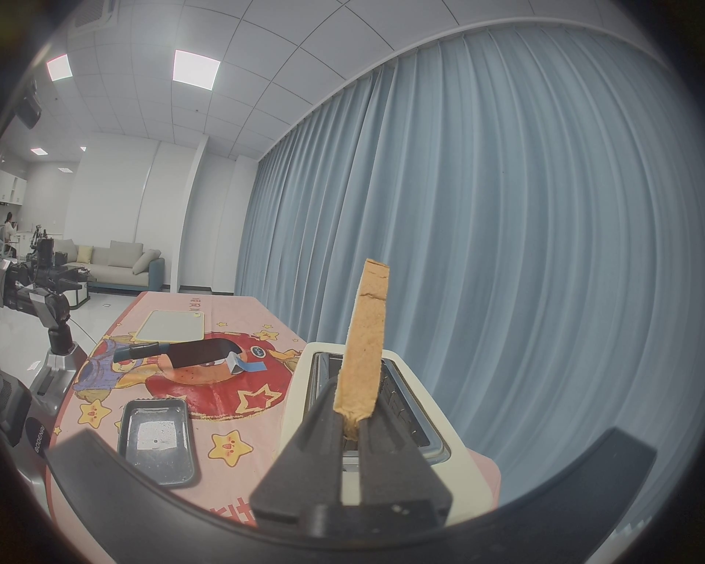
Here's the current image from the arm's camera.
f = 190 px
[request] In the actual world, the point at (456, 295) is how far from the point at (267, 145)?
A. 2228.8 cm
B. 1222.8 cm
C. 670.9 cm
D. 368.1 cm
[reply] D
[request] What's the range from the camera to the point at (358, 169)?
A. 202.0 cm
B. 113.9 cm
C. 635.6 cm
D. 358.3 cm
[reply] B
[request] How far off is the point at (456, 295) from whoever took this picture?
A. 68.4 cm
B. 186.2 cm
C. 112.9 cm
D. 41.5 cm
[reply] A
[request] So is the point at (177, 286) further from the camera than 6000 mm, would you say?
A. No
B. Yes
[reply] A
